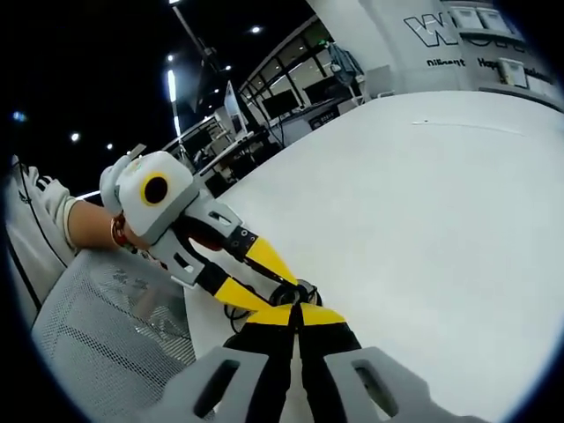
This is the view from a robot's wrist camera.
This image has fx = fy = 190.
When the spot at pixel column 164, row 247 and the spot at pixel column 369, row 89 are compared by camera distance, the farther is the spot at pixel column 369, row 89.
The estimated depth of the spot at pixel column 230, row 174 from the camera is 376.8 centimetres.
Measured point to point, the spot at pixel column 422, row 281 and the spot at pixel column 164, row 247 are 21.7 centimetres apart.
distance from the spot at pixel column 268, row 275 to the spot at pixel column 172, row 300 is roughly 22.2 centimetres
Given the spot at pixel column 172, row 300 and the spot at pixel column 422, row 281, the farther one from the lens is the spot at pixel column 172, row 300.
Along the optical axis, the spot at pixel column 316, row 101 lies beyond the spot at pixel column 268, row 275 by 266.7 centimetres.
